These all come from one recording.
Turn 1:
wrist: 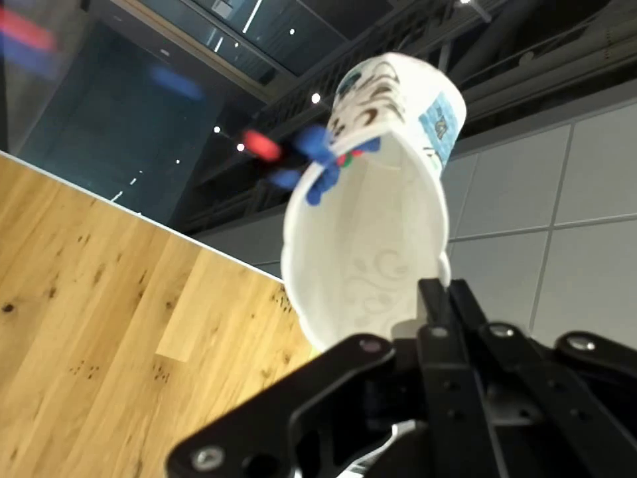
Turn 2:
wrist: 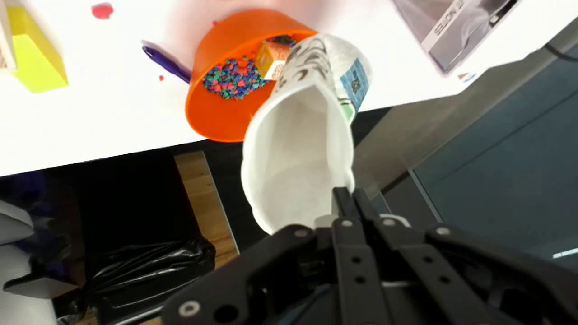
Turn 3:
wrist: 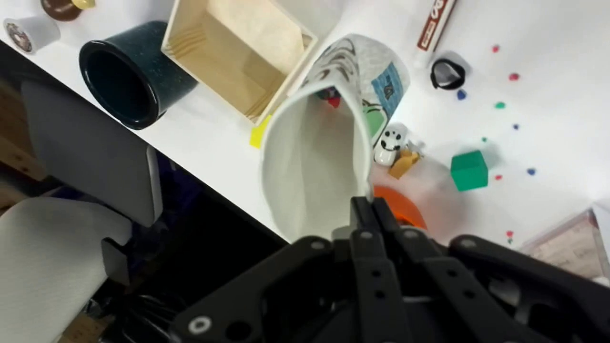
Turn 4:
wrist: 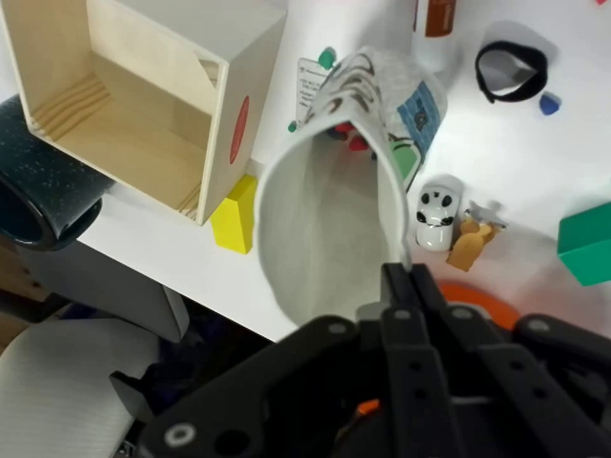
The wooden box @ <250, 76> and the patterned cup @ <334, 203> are 0.1m apart.
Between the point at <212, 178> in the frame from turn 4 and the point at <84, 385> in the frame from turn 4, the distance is 1.1m.
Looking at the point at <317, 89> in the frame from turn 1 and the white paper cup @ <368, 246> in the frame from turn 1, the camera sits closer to the white paper cup @ <368, 246> in the frame from turn 1.
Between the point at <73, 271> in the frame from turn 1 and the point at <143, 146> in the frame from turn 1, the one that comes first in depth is the point at <73, 271> in the frame from turn 1.
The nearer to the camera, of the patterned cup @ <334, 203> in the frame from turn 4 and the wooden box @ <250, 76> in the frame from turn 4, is the patterned cup.
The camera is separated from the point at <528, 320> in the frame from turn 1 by 1.7m.
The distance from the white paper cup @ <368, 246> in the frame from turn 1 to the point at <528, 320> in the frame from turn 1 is 1.7m.
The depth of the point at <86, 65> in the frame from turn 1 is 4.9m.
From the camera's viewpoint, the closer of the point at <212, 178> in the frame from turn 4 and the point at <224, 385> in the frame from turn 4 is the point at <224, 385> in the frame from turn 4.
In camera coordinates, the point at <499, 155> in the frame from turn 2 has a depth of 3.0m.
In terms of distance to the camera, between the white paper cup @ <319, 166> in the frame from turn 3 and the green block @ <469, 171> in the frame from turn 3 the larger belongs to the green block.
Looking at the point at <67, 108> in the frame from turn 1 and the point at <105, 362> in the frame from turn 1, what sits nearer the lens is the point at <105, 362> in the frame from turn 1.
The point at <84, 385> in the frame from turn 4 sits 1.2m from the camera.
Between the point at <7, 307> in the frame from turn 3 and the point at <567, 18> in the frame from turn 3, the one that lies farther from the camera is the point at <7, 307> in the frame from turn 3.
